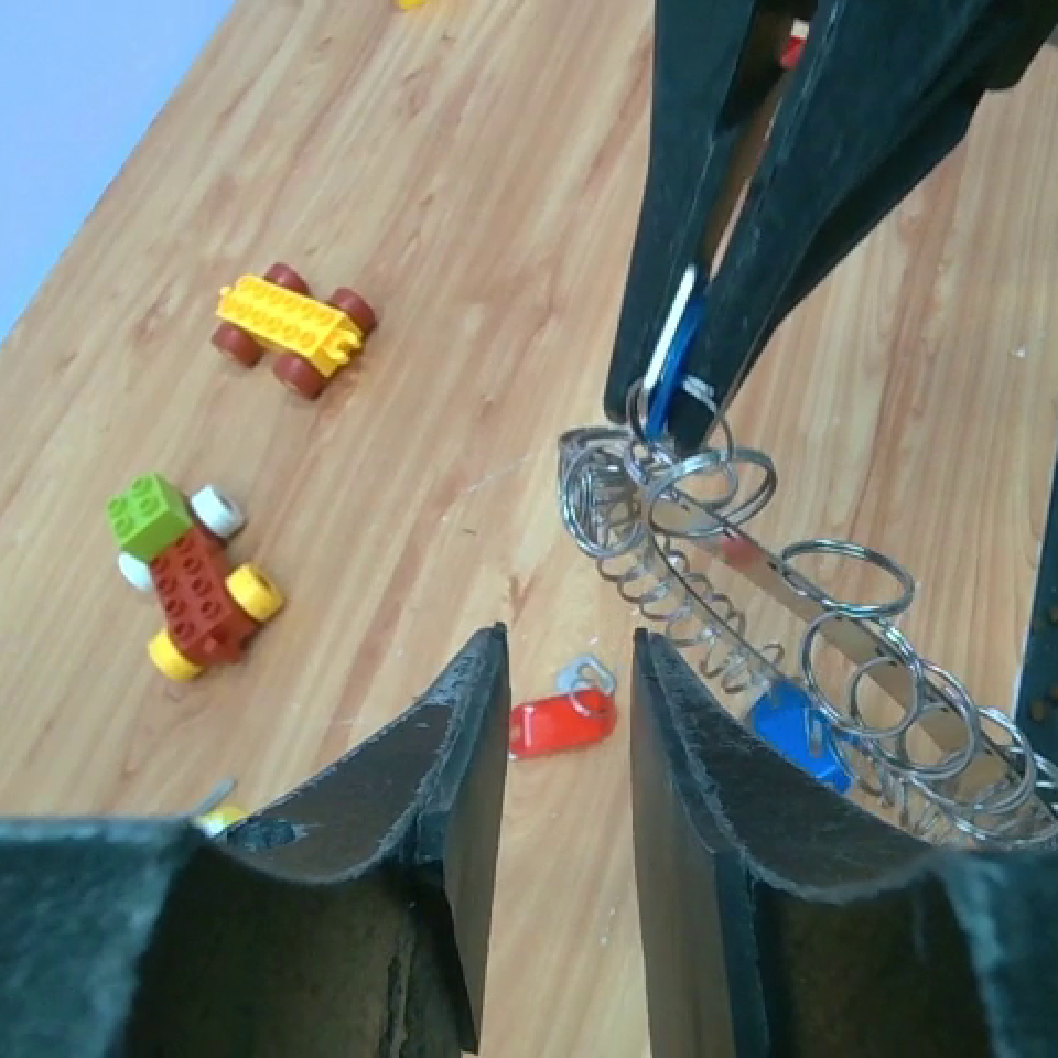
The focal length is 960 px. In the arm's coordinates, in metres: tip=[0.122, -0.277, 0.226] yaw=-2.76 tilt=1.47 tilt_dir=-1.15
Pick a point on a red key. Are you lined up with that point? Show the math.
Red key: pixel (565, 721)
Going straight down, the gripper lands at: (814, 913)
Error right in the picture ≈ -0.083 m
Error up in the picture ≈ 0.074 m
Picture right, in the arm's axes = (cos(yaw), sin(yaw)) = (cos(-2.76), sin(-2.76)) = (-0.928, -0.372)
Picture up, in the arm's axes = (-sin(yaw), cos(yaw)) = (0.372, -0.928)
Move = error right × picture right + error up × picture up = -0.083 × (-0.928, -0.372) + 0.074 × (0.372, -0.928) = (0.105, -0.038) m
Goal = tip + move = (0.122, -0.277) + (0.105, -0.038) = (0.227, -0.315) m
Distance to move = √(0.105² + (-0.038)²) = 0.112 m
Lined up (within 0.02 m)? 0.112 ≥ 0.02, so no
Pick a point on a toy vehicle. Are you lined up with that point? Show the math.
Toy vehicle: pixel (272, 314)
Going straight down, the gripper lands at: (814, 913)
Error right in the picture ≈ -0.251 m
Error up in the picture ≈ 0.330 m
Picture right, in the arm's axes = (cos(yaw), sin(yaw)) = (cos(-2.76), sin(-2.76)) = (-0.928, -0.372)
Picture up, in the arm's axes = (-sin(yaw), cos(yaw)) = (0.372, -0.928)
Move = error right × picture right + error up × picture up = -0.251 × (-0.928, -0.372) + 0.330 × (0.372, -0.928) = (0.356, -0.213) m
Goal = tip + move = (0.122, -0.277) + (0.356, -0.213) = (0.478, -0.490) m
Distance to move = √(0.356² + (-0.213)²) = 0.415 m
Lined up (within 0.02 m)? 0.415 ≥ 0.02, so no
